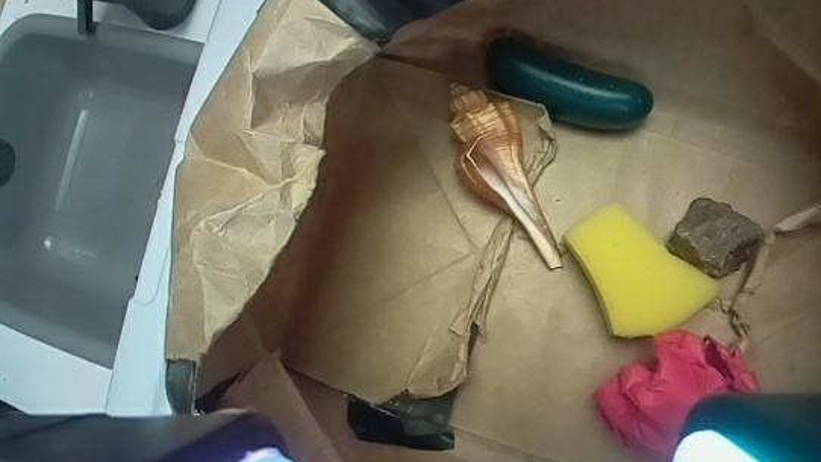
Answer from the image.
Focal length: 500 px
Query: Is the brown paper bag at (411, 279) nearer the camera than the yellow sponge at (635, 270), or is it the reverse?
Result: The yellow sponge.
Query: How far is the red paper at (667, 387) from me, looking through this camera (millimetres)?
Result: Roughly 169 millimetres.
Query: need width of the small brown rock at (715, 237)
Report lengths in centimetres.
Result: Roughly 3.2 centimetres.
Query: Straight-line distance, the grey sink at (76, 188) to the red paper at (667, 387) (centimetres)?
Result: Roughly 39.0 centimetres.
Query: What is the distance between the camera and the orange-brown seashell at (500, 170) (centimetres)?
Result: Roughly 20.6 centimetres.
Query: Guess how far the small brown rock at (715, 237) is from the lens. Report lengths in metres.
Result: Roughly 0.186 metres.
